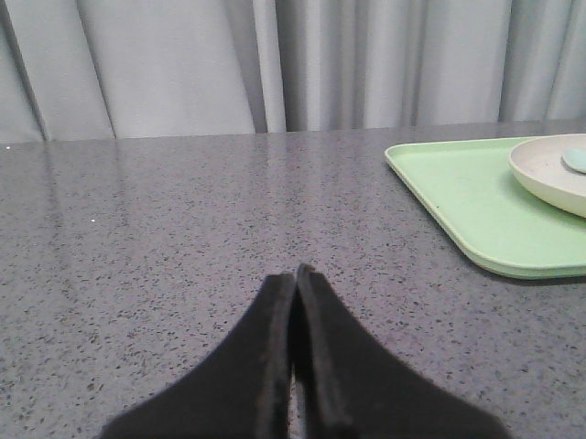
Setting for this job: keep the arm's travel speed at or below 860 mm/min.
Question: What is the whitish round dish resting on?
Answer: It is resting on the green tray.

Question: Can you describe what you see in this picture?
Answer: A speckled grey surface stretches back to a pale, curtain-like backdrop, with a green tray on the right holding a whitish round dish, and a dark pointed shape in front at the bottom.

Question: The tray located at <467, 200> — depth?
Answer: 0.385 m.

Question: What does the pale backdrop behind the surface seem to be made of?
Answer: It seems to be made of fabric, hanging in folds like a curtain.

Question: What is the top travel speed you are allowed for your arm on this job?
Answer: 860 mm/min

